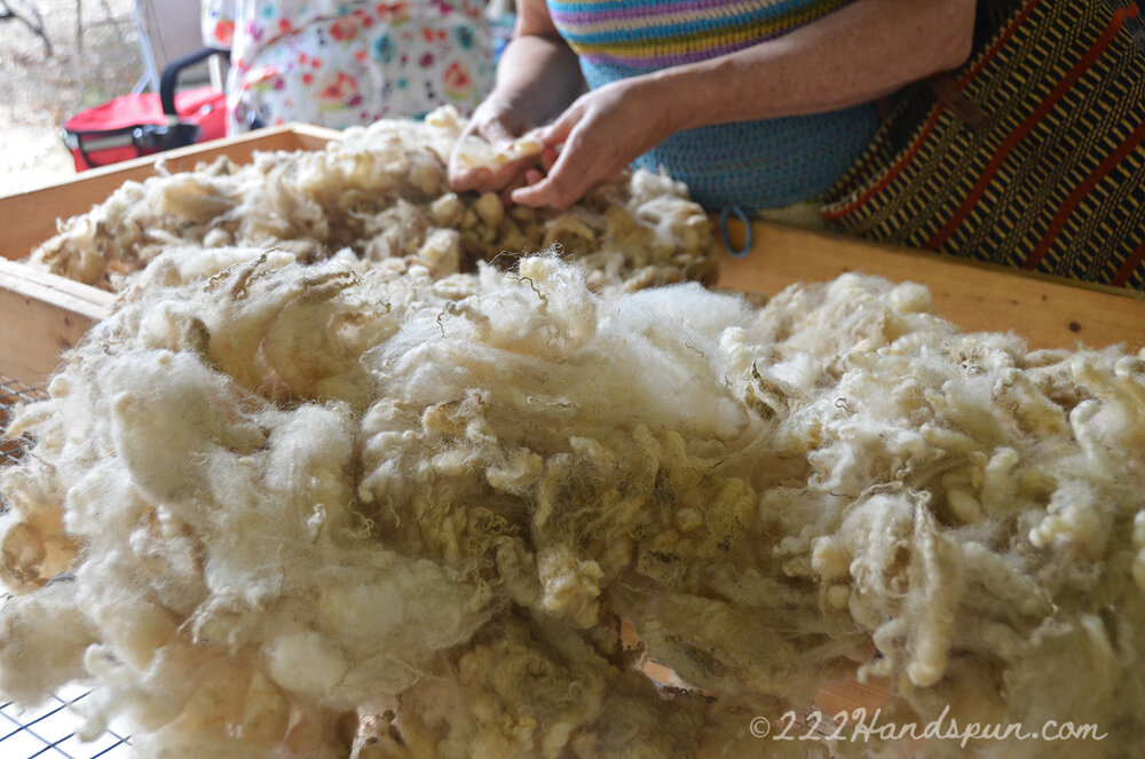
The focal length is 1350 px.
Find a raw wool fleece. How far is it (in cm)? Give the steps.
Pixel: (384, 216)
Endpoints: (63, 222), (710, 228)
Span in pixels = sqrt((710 - 63)**2 + (228 - 222)**2) = 647 px
Real span ~ 56.2 cm
Distance from the camera = focal length * real span / span in pixels = 1350 * 56.2 / 647 = 117.3 cm
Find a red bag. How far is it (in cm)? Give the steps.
Pixel: (143, 126)
Endpoints: (64, 143), (226, 109)
Span in pixels = sqrt((226 - 64)**2 + (143 - 109)**2) = 166 px
Real span ~ 24.9 cm
Distance from the camera = focal length * real span / span in pixels = 1350 * 24.9 / 166 = 202.5 cm
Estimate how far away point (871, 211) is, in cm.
123.9
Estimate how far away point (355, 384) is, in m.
0.834
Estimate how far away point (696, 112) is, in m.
1.165
